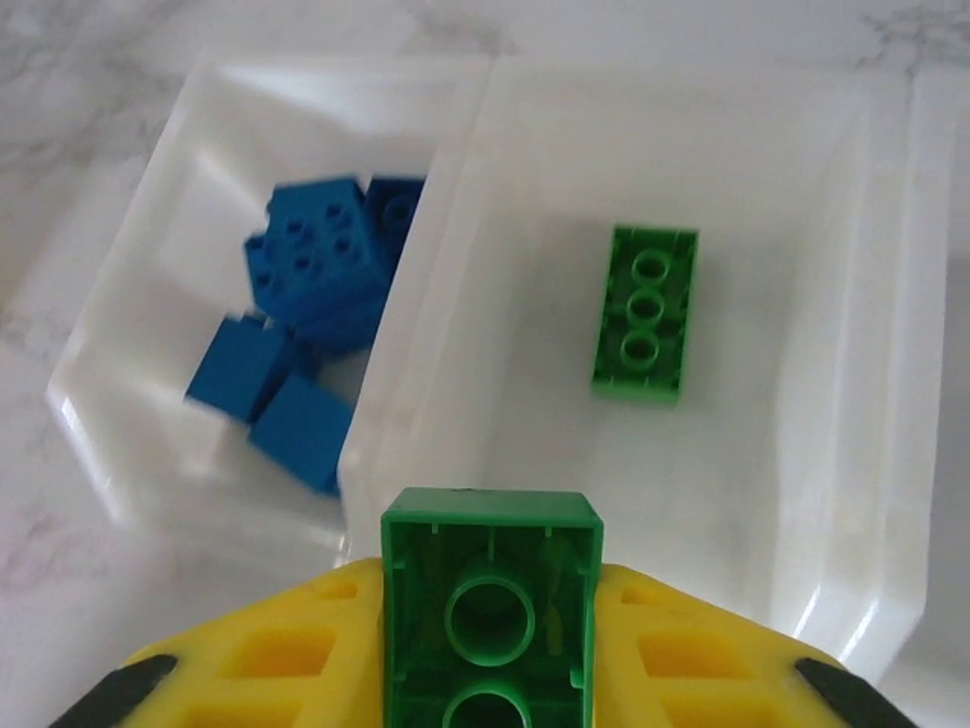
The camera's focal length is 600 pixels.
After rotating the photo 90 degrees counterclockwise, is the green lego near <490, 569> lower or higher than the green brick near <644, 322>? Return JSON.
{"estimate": "lower"}

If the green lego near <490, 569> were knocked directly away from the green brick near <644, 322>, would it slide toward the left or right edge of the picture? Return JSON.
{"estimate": "left"}

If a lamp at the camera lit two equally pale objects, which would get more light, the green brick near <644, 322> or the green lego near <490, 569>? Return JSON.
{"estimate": "the green lego"}

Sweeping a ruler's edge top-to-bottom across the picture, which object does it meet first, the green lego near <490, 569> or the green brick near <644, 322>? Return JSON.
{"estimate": "the green brick"}

